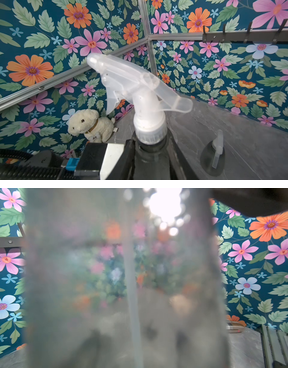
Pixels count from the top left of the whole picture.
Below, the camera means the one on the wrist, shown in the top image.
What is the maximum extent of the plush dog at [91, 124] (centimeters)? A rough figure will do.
23 cm.

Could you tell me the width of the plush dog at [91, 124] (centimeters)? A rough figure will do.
15 cm.

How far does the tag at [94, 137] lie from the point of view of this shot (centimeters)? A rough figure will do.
55 cm.

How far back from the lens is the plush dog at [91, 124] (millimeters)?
534 mm.

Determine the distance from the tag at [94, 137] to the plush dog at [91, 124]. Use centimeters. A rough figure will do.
7 cm.

